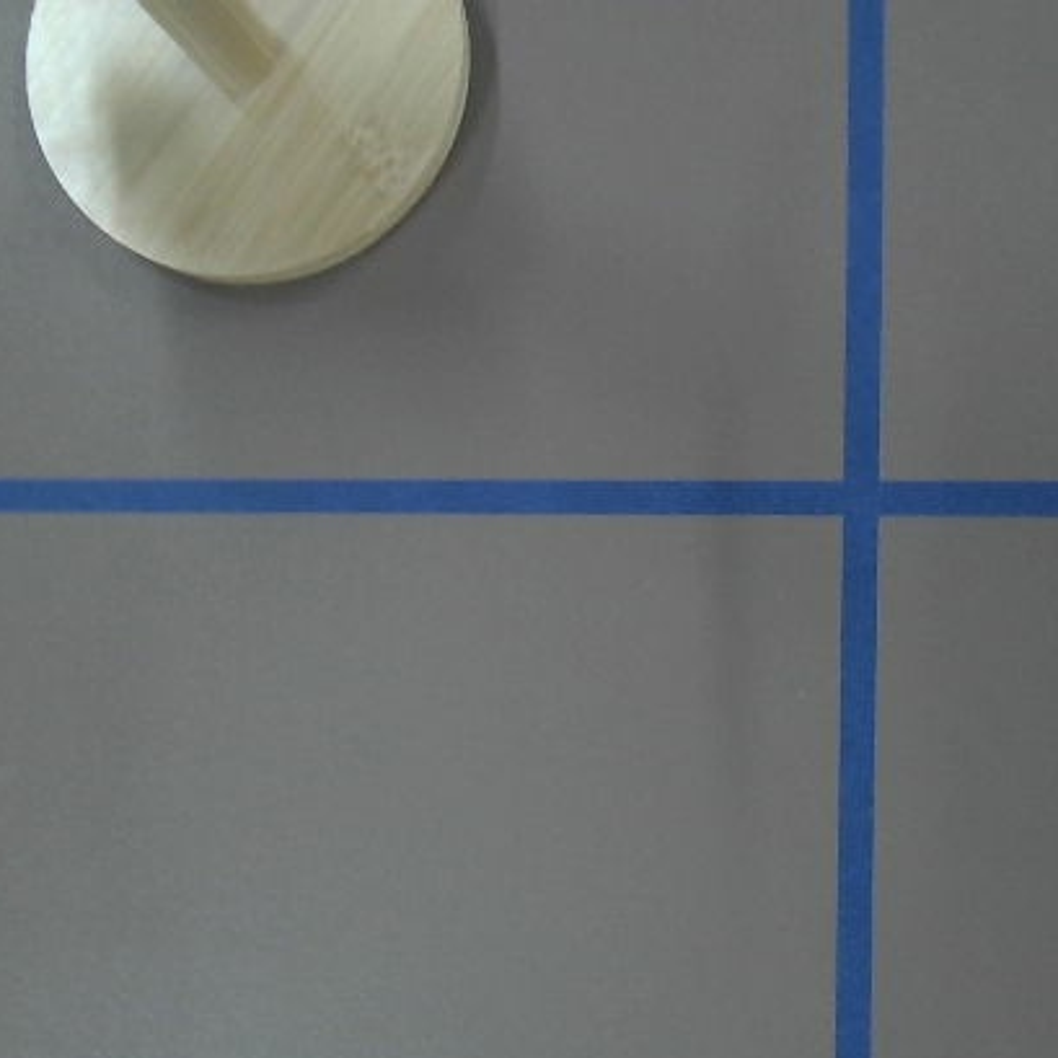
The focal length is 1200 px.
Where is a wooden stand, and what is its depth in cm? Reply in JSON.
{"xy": [244, 140], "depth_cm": 33.6}
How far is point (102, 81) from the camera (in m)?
0.338
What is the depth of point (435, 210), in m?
0.346
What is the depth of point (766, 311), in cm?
34.0
